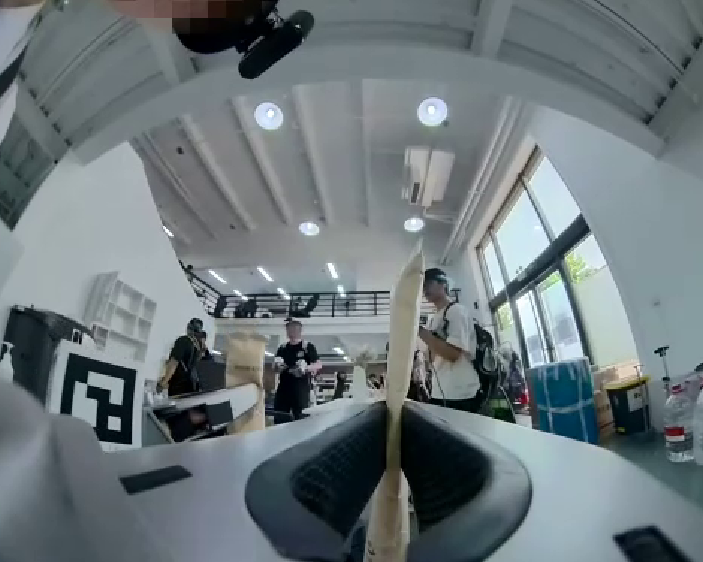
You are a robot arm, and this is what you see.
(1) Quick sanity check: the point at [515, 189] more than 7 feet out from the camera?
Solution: yes
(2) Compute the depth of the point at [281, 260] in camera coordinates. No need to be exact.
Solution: 23 feet
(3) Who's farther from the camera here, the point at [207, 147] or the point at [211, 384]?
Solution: the point at [207, 147]
